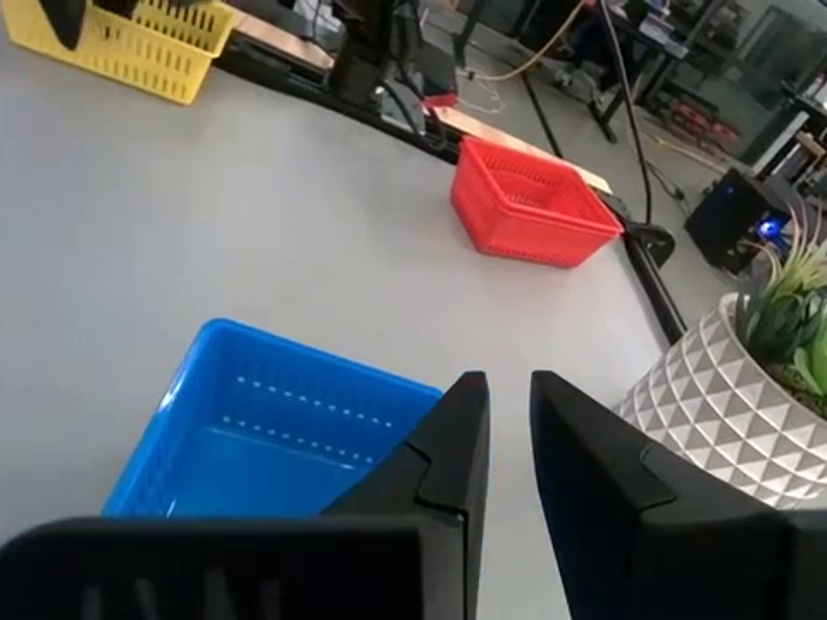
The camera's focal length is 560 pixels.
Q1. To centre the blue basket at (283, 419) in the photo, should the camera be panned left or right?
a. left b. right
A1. a

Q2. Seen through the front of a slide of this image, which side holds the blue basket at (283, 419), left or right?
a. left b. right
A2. a

